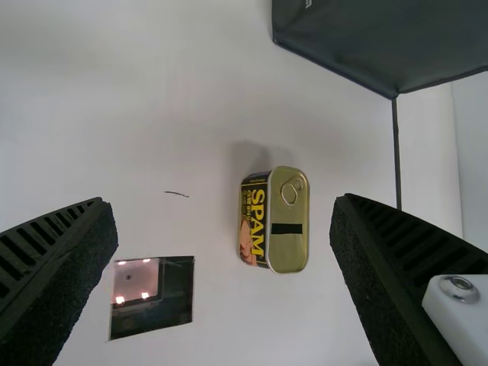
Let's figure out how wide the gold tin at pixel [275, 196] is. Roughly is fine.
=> The gold tin at pixel [275, 196]: about 7 cm.
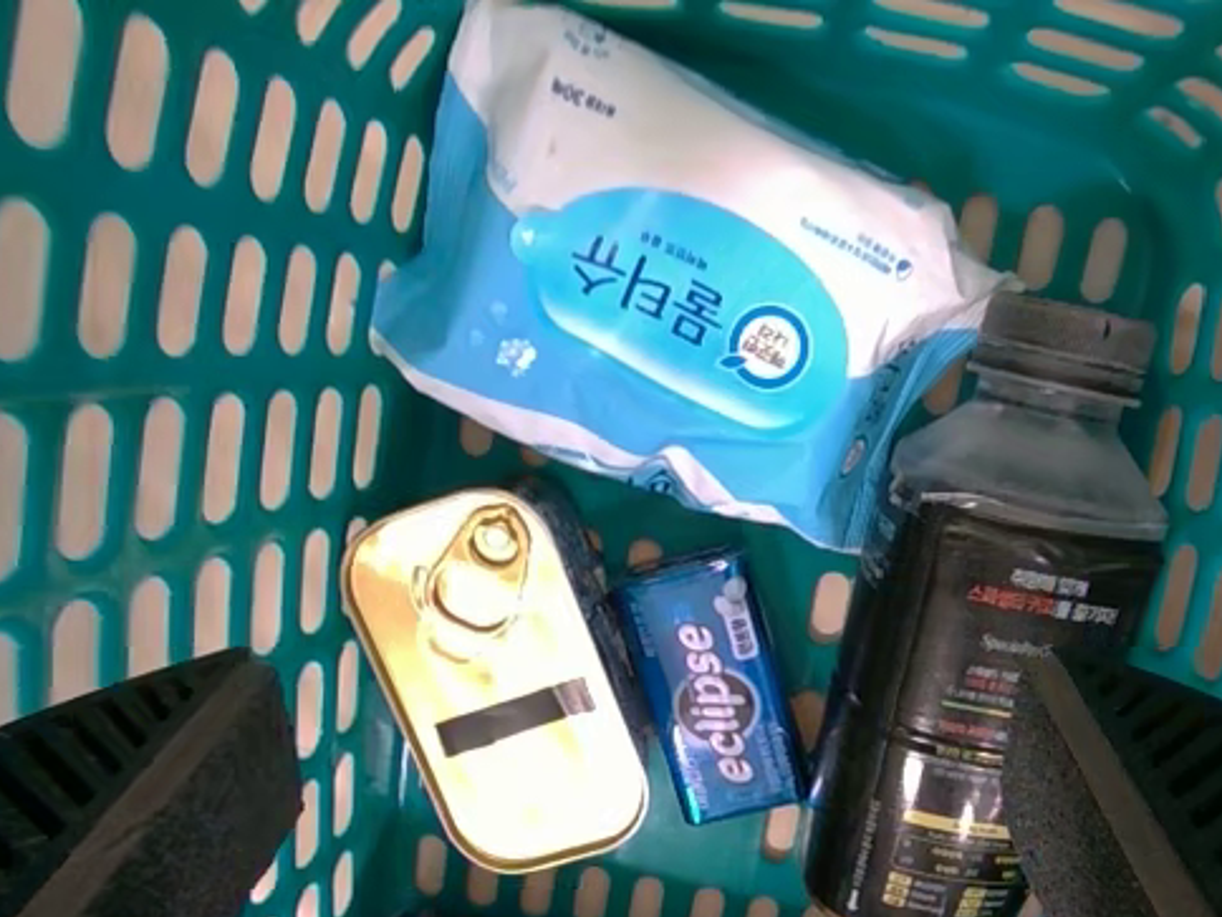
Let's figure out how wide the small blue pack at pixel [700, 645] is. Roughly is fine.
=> The small blue pack at pixel [700, 645]: about 4 cm.
